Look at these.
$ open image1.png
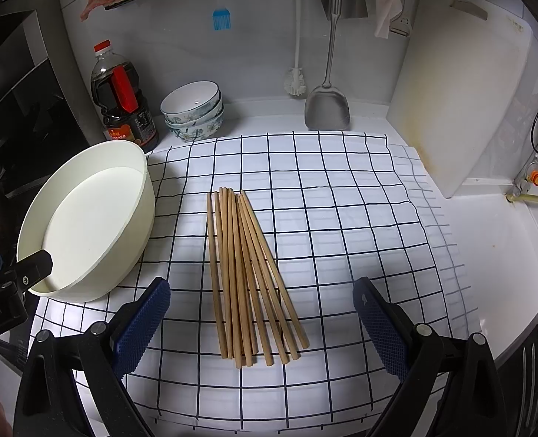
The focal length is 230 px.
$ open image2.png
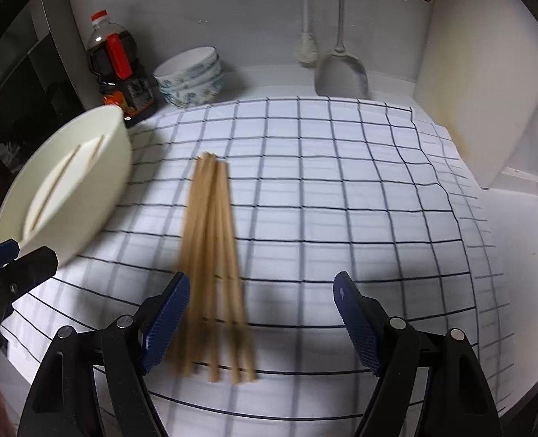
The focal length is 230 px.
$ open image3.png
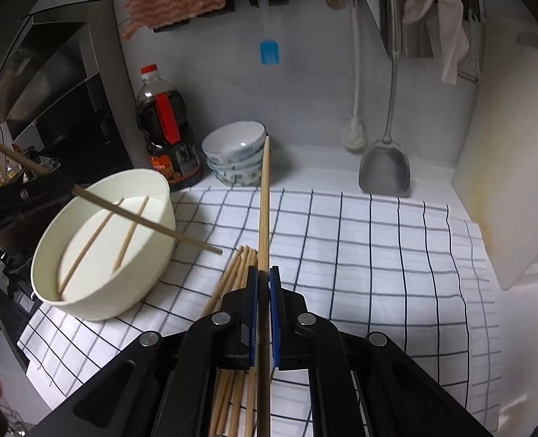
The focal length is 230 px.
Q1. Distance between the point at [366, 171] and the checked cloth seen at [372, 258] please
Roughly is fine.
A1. Around 6 in.

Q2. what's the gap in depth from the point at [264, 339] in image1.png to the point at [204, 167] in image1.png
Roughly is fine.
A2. Around 6 in.

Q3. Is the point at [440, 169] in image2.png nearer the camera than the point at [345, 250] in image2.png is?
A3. No.

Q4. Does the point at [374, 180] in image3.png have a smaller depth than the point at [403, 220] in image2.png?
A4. No.

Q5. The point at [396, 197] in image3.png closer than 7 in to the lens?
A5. No.

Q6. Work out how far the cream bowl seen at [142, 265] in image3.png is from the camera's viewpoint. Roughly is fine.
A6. Around 9 in.

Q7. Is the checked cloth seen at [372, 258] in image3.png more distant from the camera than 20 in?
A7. No.

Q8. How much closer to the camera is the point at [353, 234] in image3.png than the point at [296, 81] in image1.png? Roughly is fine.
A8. 4 in.

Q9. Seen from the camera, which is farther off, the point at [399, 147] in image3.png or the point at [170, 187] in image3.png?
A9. The point at [170, 187] in image3.png.

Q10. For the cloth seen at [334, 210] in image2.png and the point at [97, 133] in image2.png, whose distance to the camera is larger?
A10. The point at [97, 133] in image2.png.

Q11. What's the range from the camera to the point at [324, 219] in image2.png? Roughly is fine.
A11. Around 9 in.

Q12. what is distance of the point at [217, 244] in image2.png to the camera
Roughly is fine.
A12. Around 8 in.

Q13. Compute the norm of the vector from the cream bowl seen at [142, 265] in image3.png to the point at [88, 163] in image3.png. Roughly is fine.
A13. Around 19 in.

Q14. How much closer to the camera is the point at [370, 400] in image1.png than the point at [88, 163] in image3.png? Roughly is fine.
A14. 12 in.

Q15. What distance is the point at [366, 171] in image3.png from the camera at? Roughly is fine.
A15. Around 13 in.

